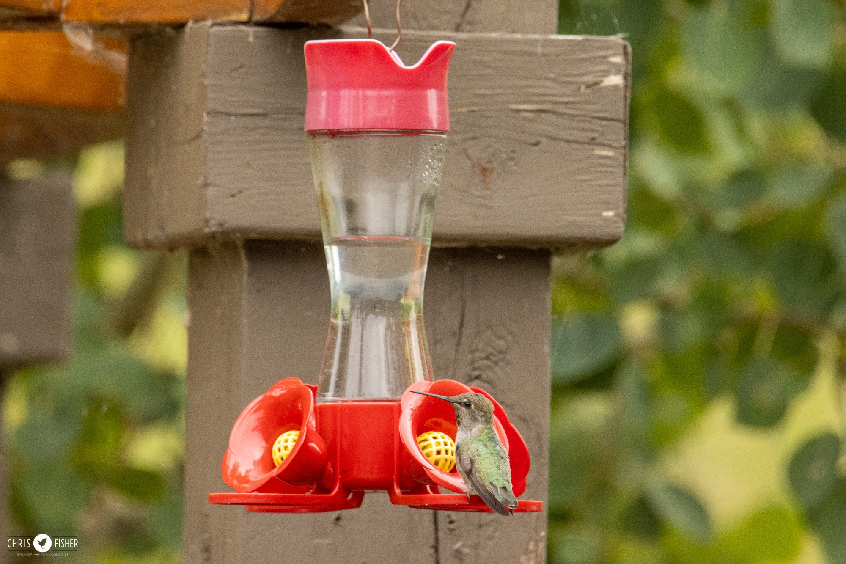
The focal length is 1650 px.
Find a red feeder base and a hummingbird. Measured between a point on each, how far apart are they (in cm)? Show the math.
Red feeder base: pixel (356, 455), depth ≈ 86.6 cm
Hummingbird: pixel (480, 451), depth ≈ 83.5 cm
Offset across the image ≈ 6.4 cm
Depth offset = 86.6 − 83.5 = 3.1 cm
Straight-line distance = √(offset across the image² + depth offset²) = √(6.4² + 3.1²) = 7.1 cm
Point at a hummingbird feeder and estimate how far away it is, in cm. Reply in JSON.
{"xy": [368, 306], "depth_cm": 90.7}
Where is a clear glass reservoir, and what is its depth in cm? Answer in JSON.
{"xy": [374, 257], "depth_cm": 92.3}
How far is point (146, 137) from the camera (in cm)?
108.8
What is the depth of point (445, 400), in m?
0.848
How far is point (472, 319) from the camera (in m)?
1.030
